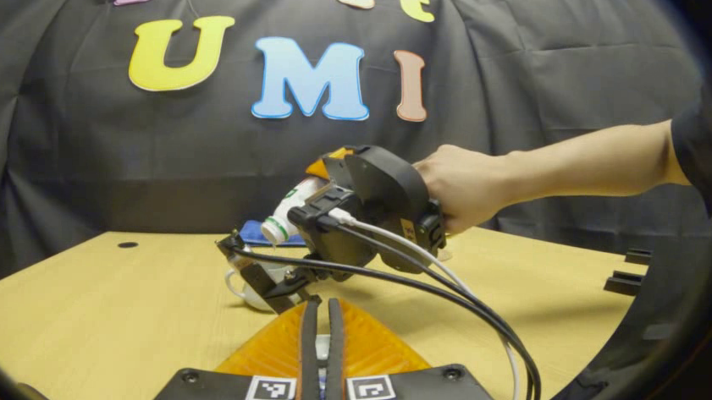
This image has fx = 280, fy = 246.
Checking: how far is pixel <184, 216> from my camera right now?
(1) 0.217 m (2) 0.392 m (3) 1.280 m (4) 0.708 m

4

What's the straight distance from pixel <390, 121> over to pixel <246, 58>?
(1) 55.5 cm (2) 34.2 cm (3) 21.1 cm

1

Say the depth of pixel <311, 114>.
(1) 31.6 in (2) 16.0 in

1

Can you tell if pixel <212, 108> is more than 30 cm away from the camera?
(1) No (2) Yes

2

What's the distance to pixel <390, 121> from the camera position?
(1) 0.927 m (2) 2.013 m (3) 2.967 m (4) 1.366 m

1

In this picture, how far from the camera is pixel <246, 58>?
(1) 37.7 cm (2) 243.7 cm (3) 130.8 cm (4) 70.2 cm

4

